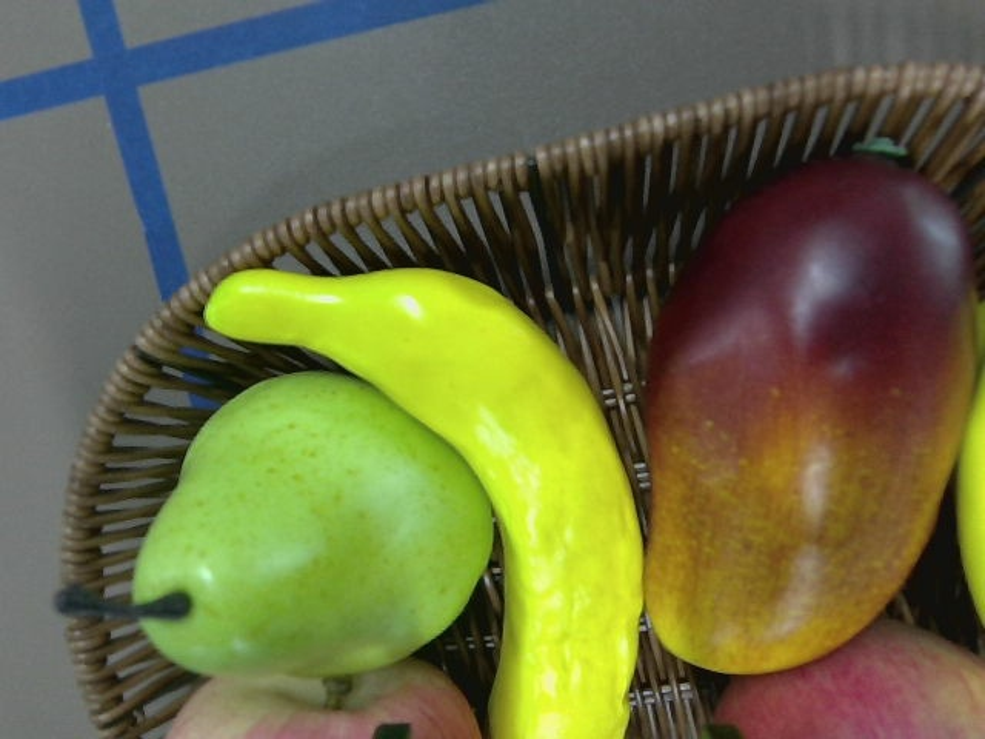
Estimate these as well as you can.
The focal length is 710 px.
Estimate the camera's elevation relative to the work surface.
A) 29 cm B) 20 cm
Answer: B) 20 cm
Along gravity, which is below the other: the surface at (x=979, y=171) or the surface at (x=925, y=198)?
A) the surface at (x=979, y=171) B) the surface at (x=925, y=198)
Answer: A) the surface at (x=979, y=171)
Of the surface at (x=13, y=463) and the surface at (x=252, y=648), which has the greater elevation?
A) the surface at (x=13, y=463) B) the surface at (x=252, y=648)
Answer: B) the surface at (x=252, y=648)
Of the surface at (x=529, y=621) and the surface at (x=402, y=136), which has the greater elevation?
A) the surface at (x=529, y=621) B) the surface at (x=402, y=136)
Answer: A) the surface at (x=529, y=621)
